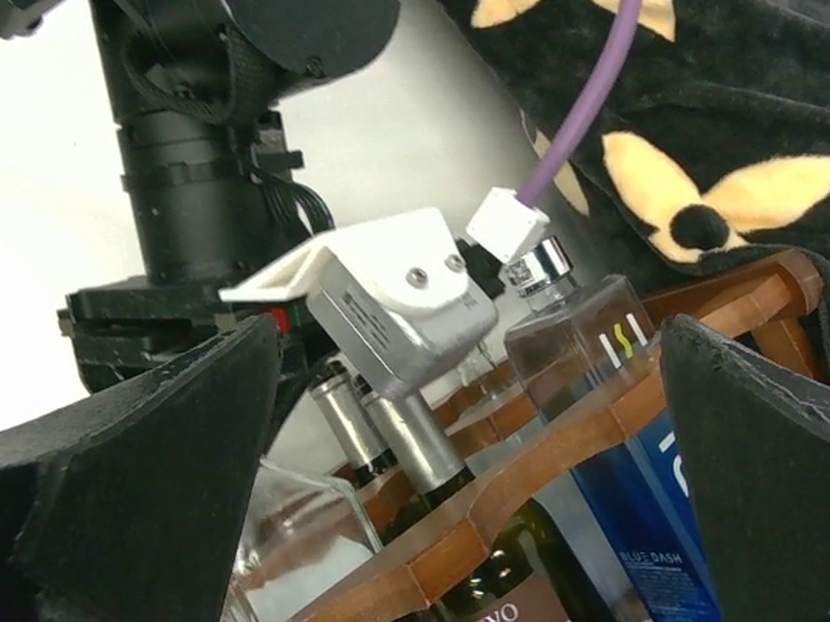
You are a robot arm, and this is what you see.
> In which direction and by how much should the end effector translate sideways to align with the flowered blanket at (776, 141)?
6.5 inches right
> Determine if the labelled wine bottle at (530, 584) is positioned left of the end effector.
no
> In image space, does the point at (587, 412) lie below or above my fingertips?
below
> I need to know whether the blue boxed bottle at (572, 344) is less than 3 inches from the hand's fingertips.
no
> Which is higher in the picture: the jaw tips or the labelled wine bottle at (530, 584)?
the jaw tips
